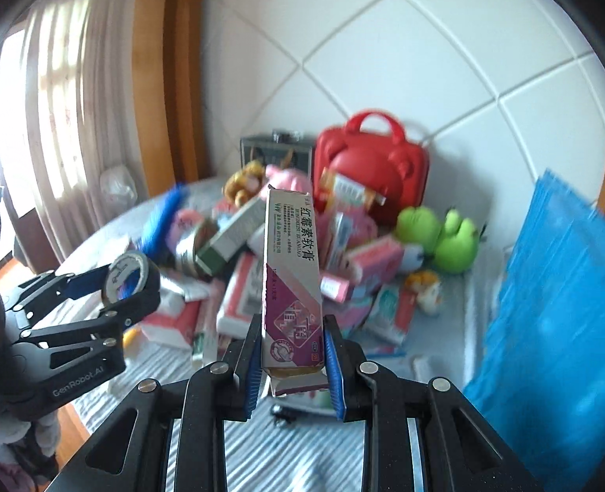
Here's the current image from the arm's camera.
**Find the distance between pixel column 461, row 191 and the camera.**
About 0.580 m.

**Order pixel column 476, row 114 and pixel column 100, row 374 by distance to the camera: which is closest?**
Pixel column 100, row 374.

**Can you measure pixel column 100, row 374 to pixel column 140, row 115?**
About 1.214 m.

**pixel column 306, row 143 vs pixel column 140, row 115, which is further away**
Pixel column 140, row 115.

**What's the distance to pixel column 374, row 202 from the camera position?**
About 0.540 m.

